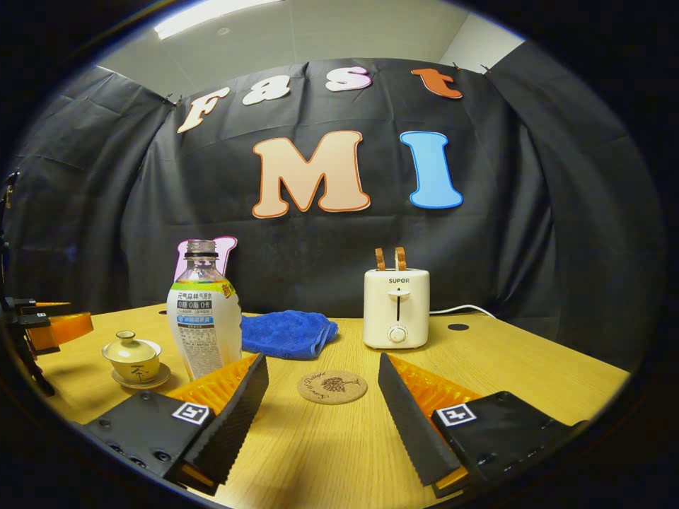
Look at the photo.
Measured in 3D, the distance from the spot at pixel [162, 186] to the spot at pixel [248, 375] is 1168mm.
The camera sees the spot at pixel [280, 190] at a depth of 710mm.
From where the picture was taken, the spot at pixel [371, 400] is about 222mm away.
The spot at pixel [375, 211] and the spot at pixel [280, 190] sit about 320mm from each other.
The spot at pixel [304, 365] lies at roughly 329mm from the camera.
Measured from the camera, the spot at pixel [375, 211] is 651mm away.
